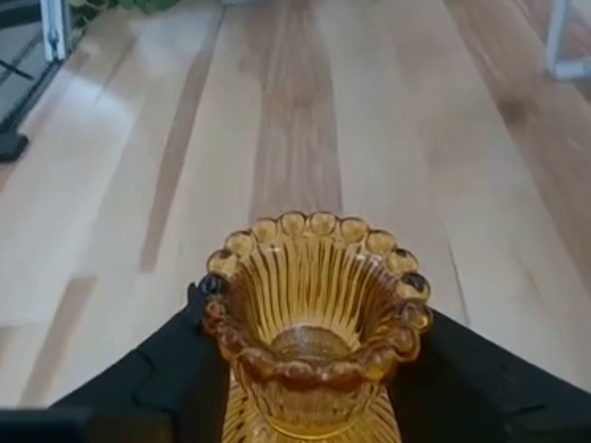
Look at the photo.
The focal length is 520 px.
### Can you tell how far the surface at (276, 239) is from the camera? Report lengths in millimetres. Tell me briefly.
The surface at (276, 239) is at a depth of 101 mm.

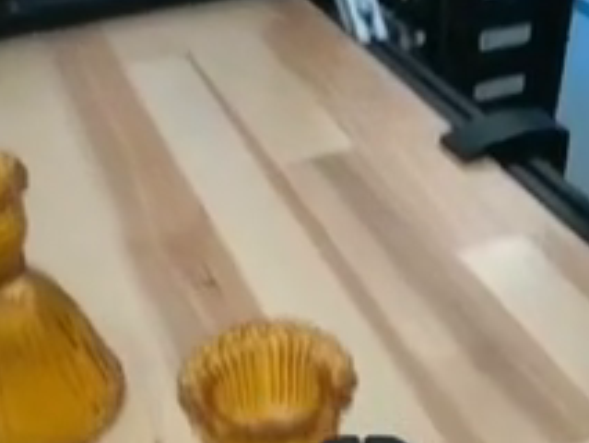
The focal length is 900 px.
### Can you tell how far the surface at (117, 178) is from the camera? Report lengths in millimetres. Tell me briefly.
The surface at (117, 178) is at a depth of 485 mm.

